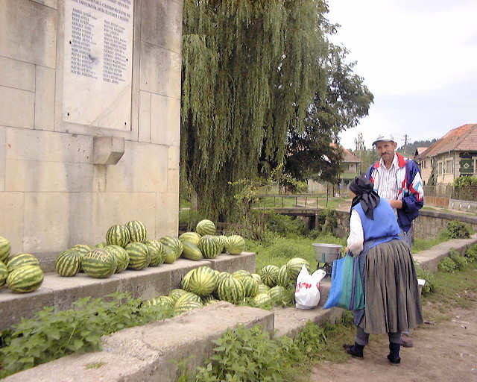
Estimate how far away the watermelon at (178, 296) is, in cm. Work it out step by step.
Edges: (168, 294), (186, 294)
Actual size ≈ 20.2 cm
Size in pixels = 186 - 168 = 18 px
Focal length ≈ 420 px
Distance = focal length × actual size / size in pixels = 420 × 20.2 / 18 = 471.3 cm
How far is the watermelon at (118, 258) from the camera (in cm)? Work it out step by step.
Edges: (110, 245), (121, 272)
Actual size ≈ 32.4 cm
Size in pixels = √((121 - 110)² + (272 - 245)²) = 29 px
Distance = focal length × actual size / size in pixels = 420 × 32.4 / 29 = 469.2 cm
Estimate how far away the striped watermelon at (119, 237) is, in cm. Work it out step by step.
Edges: (105, 235), (130, 235)
Actual size ≈ 28.8 cm
Size in pixels = 130 - 105 = 25 px
Distance = focal length × actual size / size in pixels = 420 × 28.8 / 25 = 483.8 cm
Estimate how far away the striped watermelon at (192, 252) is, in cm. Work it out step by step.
Edges: (182, 255), (202, 255)
Actual size ≈ 27.2 cm
Size in pixels = 202 - 182 = 20 px
Distance = focal length × actual size / size in pixels = 420 × 27.2 / 20 = 571.2 cm
